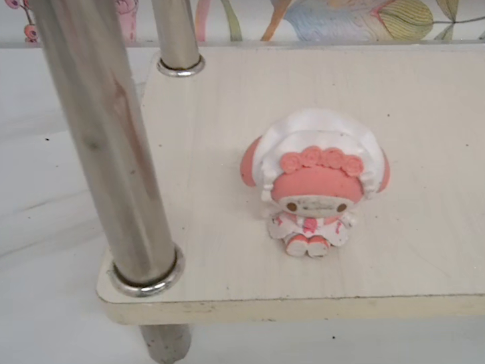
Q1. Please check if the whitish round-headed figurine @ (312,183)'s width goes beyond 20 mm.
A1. yes

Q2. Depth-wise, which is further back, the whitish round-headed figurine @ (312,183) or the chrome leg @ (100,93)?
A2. the whitish round-headed figurine

